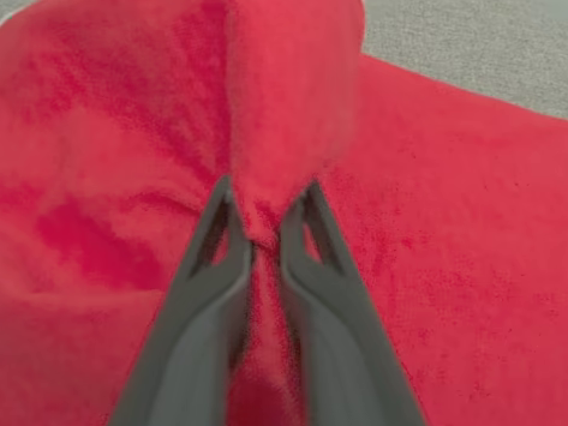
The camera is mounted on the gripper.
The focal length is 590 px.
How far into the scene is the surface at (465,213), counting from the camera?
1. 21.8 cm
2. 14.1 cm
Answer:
1
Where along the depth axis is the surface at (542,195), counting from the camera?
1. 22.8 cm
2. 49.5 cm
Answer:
1
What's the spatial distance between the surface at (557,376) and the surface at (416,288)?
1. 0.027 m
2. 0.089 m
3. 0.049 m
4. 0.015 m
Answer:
3
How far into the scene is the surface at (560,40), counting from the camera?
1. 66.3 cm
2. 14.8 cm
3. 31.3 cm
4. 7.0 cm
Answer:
3
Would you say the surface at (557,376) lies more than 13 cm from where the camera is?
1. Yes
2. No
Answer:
1
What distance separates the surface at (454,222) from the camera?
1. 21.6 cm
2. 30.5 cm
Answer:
1
